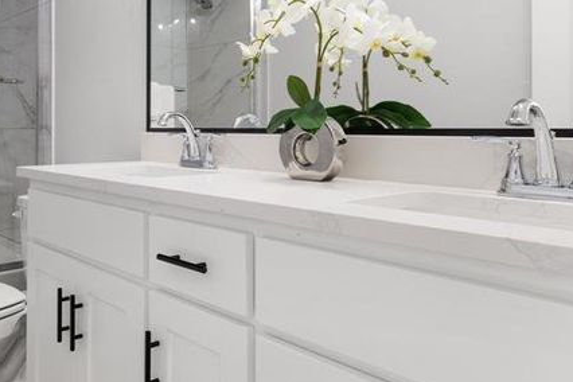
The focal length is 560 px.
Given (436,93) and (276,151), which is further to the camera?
(276,151)

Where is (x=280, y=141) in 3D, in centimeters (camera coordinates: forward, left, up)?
(134, 2, 12)

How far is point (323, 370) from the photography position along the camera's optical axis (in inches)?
33.1

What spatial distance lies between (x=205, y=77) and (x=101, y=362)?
877 mm

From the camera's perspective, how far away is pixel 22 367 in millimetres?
1909

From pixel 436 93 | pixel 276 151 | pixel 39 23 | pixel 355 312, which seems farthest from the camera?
pixel 39 23

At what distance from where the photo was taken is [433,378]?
0.74m

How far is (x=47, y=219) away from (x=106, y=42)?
0.89m

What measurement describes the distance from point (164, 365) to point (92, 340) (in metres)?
0.27

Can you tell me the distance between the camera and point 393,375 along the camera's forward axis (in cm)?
78

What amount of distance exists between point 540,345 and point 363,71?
2.62ft

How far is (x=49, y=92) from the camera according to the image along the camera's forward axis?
2276 millimetres

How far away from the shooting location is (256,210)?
2.90ft

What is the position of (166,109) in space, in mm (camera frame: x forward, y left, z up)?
(1829, 404, 271)

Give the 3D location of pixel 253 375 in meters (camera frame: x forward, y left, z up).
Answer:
(0.93, 0.06, -0.29)

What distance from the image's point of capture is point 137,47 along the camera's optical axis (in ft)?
6.16

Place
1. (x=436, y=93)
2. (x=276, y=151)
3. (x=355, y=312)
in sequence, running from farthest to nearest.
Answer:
(x=276, y=151) → (x=436, y=93) → (x=355, y=312)

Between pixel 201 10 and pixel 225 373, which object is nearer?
pixel 225 373

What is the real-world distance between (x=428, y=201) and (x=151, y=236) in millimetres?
522

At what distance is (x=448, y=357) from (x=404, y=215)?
0.58 feet

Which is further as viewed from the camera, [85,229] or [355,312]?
[85,229]

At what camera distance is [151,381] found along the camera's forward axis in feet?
3.59

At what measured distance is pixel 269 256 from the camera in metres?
0.89
